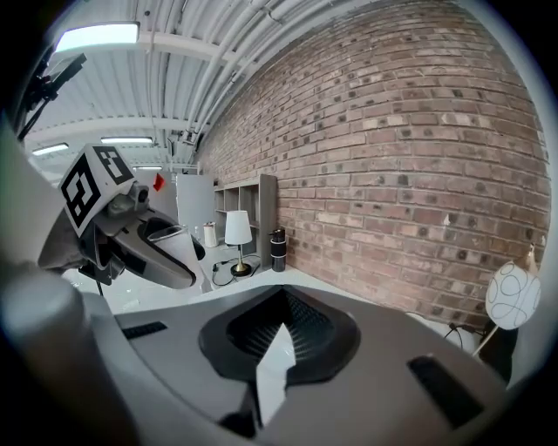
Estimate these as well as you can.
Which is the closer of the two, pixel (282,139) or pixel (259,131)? Pixel (282,139), by the look of it.
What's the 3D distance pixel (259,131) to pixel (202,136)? About 2.631 meters apart.
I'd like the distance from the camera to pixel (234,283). 0.622 meters.
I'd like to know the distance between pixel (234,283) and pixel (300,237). Somewhere around 0.432 meters.
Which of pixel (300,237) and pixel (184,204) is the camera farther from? I think pixel (184,204).
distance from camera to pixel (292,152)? Estimated at 0.712 meters.
